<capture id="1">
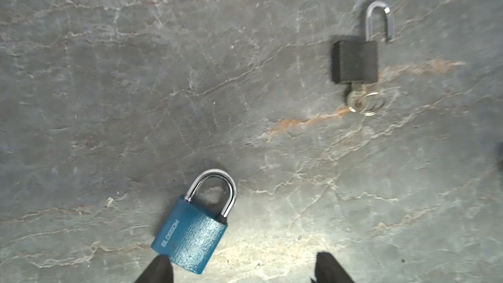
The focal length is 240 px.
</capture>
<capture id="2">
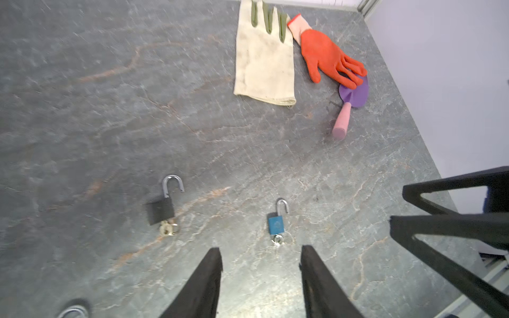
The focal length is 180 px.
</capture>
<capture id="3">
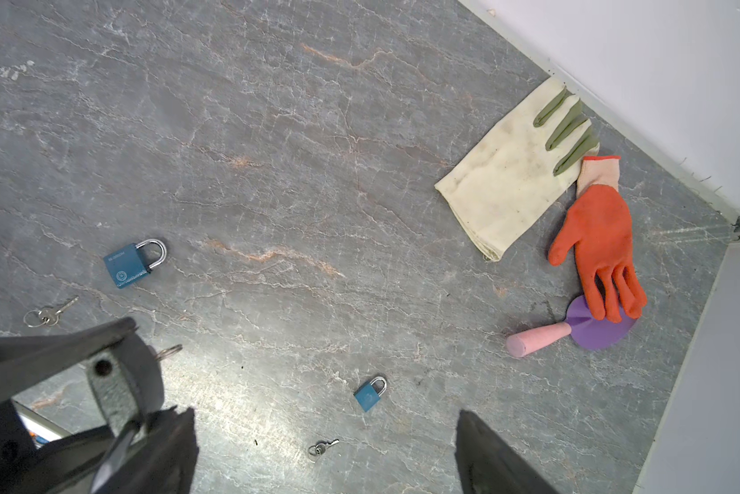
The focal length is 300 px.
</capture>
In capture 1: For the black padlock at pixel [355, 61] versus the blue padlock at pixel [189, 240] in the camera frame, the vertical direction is up.
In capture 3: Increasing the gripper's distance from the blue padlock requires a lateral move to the left.
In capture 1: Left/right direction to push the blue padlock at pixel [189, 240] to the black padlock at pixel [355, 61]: right.
